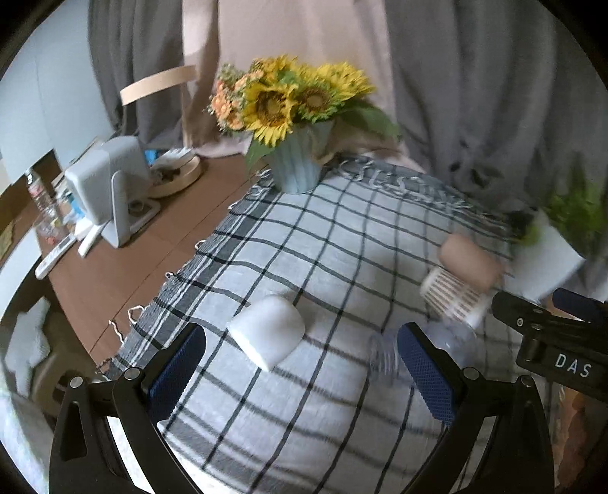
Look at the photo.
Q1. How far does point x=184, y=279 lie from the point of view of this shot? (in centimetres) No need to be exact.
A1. about 32 cm

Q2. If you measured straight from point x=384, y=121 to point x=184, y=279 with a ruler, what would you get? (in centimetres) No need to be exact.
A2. about 44 cm

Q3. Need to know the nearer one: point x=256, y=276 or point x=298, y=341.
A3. point x=298, y=341

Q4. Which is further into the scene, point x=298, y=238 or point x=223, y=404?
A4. point x=298, y=238

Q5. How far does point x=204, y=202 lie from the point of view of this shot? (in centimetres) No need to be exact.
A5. about 46 cm

